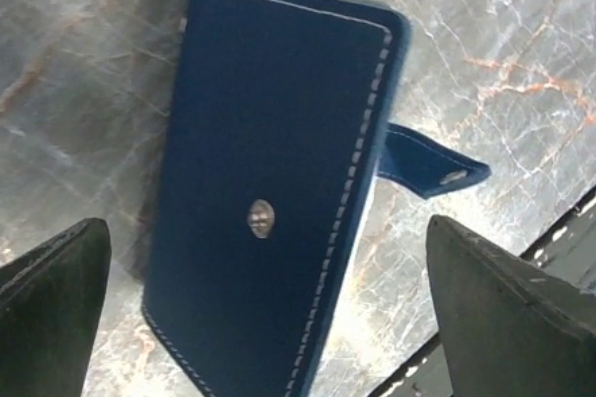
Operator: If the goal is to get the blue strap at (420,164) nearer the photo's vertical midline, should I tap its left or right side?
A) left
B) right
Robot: B
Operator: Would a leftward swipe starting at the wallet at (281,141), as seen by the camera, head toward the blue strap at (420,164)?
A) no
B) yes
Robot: A
